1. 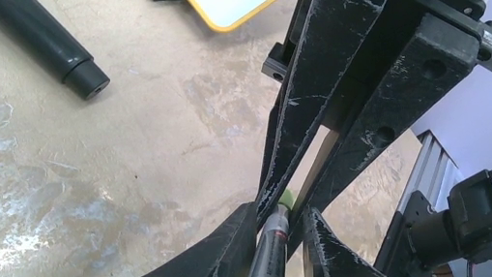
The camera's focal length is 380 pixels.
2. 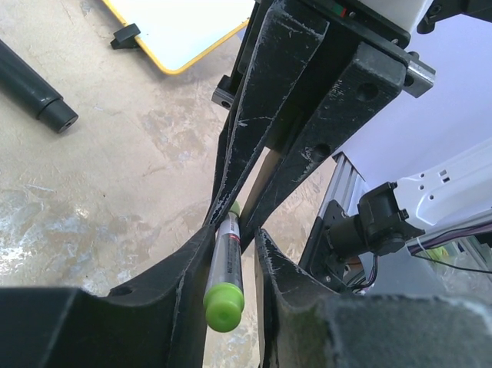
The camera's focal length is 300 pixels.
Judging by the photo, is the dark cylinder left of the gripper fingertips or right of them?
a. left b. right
a.
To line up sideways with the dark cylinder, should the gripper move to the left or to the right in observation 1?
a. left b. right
a.
